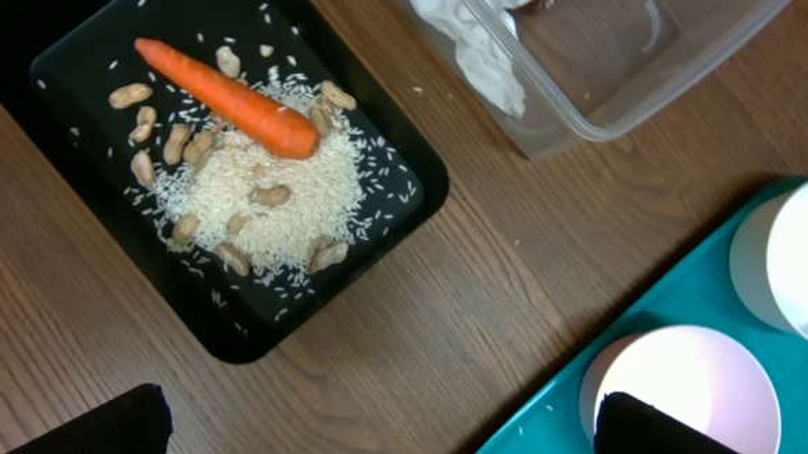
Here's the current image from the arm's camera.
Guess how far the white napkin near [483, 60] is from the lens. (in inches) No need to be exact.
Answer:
12 in
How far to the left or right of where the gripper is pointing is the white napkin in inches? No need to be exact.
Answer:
Right by 3 in
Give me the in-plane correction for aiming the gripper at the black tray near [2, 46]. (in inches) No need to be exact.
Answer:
Left by 10 in and up by 3 in
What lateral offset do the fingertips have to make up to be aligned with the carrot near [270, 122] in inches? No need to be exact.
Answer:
Left by 3 in
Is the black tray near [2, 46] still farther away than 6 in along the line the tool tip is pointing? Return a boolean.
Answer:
True
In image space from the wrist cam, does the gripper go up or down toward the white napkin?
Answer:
Up
